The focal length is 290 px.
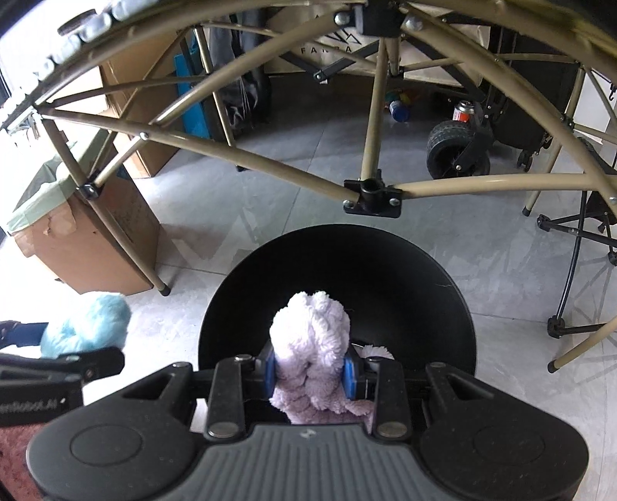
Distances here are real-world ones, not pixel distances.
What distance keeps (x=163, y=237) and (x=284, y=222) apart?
323mm

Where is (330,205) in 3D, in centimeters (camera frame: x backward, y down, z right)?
(-66.6, -17.2, 4.9)

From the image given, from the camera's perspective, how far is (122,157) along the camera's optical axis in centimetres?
25.7

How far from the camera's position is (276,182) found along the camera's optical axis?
2.407 feet

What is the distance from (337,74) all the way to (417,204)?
0.377 m

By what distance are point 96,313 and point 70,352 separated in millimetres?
34

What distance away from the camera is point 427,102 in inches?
35.35

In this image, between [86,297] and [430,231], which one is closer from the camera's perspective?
[86,297]

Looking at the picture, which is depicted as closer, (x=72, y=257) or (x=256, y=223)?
(x=72, y=257)

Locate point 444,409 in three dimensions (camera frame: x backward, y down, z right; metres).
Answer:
(-0.061, 0.033, 0.034)

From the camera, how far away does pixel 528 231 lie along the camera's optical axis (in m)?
0.574

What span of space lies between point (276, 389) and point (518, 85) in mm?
209

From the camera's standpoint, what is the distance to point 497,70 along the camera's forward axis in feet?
0.330

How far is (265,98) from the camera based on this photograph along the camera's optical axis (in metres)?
0.658

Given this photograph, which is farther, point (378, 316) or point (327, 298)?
point (378, 316)

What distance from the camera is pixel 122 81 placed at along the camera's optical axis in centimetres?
53.6

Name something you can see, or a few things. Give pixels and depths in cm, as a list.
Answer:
- fluffy pale lilac ball (312,347): 11.3 cm
- black bin (347,278): 31.5 cm
- blue ball (89,328): 14.1 cm

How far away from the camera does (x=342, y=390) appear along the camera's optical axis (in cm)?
11.6
